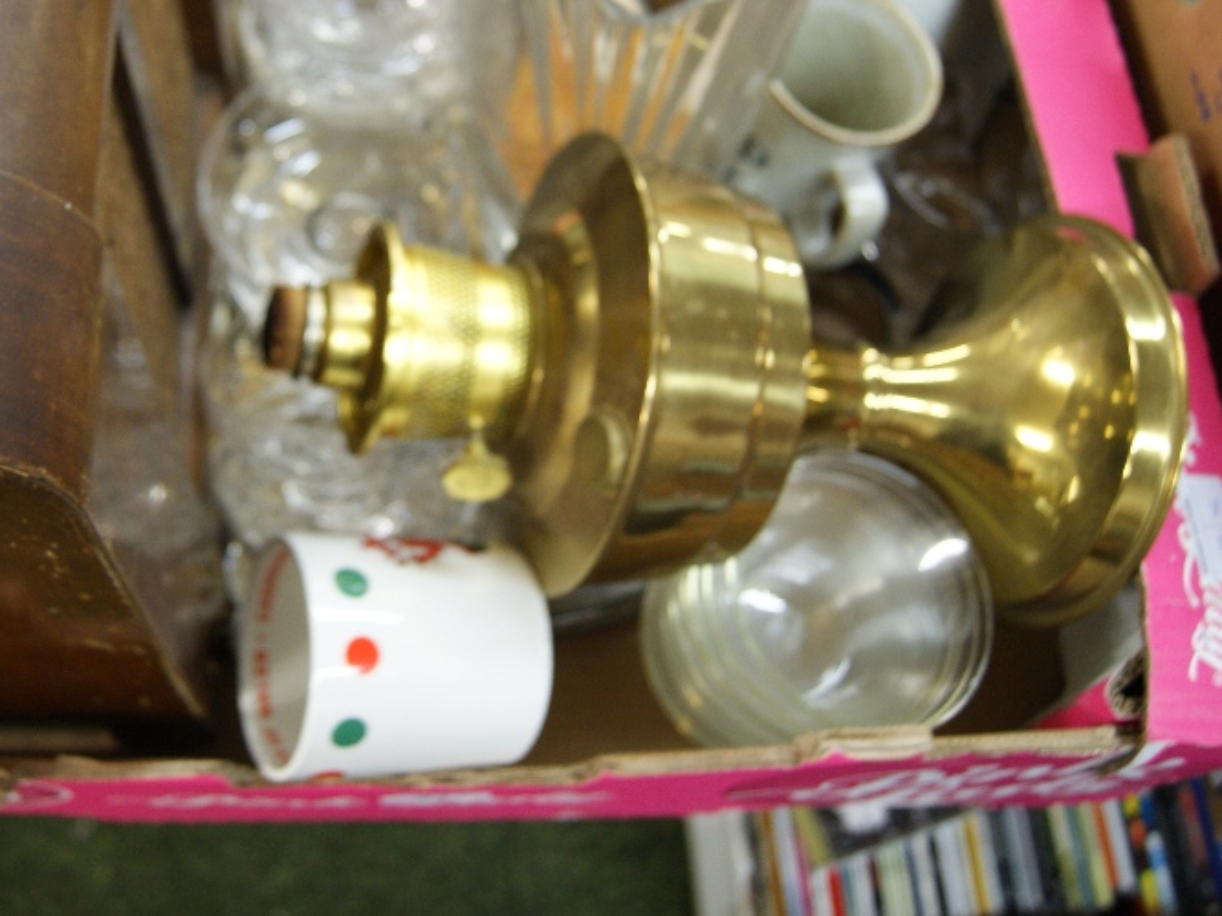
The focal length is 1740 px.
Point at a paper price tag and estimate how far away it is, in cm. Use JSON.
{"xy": [1213, 530], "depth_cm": 53.6}
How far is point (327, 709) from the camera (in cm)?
52.1
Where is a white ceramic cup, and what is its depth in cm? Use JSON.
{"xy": [389, 658], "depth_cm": 52.8}
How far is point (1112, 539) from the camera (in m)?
0.516
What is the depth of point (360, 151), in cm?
72.3
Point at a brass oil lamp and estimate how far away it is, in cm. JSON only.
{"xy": [733, 383], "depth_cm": 49.2}
